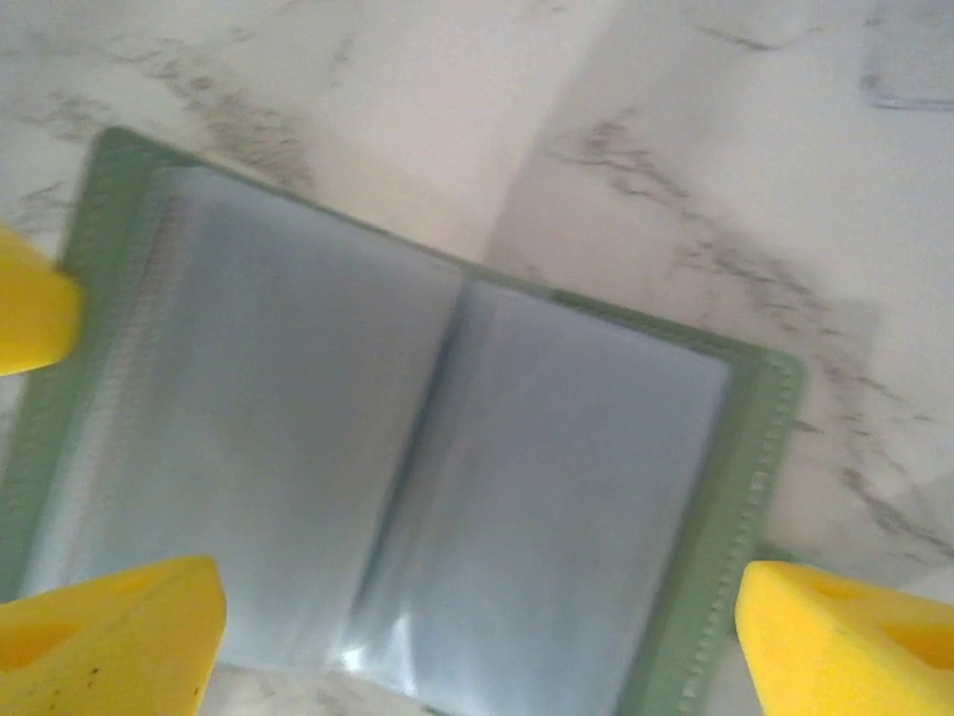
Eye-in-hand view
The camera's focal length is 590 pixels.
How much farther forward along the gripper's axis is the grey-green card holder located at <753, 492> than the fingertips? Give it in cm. 3.8cm or so.
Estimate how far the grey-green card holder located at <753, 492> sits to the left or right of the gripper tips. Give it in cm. My estimate is 6.1cm right.
